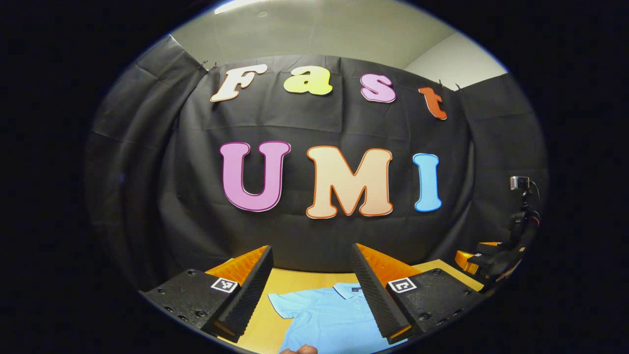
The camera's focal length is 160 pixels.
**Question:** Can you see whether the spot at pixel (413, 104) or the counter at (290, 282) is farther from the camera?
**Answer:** The spot at pixel (413, 104)

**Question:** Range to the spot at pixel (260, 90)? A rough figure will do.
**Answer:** Approximately 644 mm

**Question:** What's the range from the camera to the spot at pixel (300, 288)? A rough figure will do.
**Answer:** Approximately 447 mm

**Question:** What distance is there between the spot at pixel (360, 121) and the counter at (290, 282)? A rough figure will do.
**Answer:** Approximately 804 mm

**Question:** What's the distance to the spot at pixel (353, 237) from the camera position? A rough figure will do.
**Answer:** Approximately 554 mm

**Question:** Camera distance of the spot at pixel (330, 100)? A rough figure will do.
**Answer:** Approximately 630 mm

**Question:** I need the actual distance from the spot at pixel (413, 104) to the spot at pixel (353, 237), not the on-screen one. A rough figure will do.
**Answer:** Approximately 771 mm

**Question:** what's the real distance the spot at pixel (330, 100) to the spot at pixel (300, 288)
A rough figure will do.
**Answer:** Approximately 896 mm

